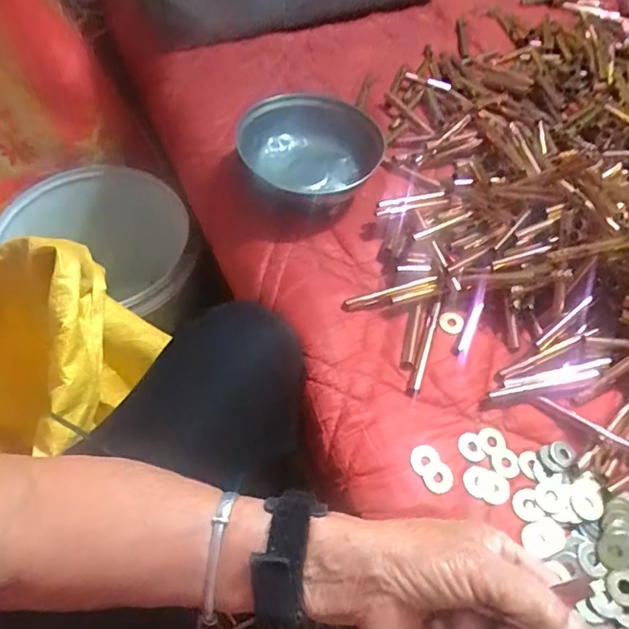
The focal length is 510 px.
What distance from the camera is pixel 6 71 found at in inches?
24.89

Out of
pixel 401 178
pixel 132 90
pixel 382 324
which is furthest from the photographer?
pixel 132 90

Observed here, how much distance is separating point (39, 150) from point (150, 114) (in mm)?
255

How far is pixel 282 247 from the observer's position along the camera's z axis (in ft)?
1.573

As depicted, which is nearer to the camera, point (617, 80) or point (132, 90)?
point (617, 80)

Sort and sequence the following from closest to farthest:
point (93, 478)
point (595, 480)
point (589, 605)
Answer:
point (93, 478), point (589, 605), point (595, 480)

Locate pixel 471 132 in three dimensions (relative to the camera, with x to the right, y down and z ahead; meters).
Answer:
(0.169, -0.196, 0.552)

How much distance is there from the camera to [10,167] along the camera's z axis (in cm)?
76.4

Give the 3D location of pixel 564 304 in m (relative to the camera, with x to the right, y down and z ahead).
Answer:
(0.217, -0.009, 0.444)

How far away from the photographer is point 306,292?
448mm

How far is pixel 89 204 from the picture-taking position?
2.578 feet

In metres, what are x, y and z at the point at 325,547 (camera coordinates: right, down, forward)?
(0.006, 0.124, 0.272)

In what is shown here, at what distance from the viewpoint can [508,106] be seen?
603mm

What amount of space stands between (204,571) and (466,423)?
22.5 centimetres

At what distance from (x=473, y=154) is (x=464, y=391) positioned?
27.2 cm

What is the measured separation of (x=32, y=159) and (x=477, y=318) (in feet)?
2.241

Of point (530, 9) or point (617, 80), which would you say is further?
point (530, 9)

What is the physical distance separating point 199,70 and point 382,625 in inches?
26.83

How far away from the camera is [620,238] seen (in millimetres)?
411

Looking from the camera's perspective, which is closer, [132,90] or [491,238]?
[491,238]

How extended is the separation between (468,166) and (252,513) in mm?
400

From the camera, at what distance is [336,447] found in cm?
38.6

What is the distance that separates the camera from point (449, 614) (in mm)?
275
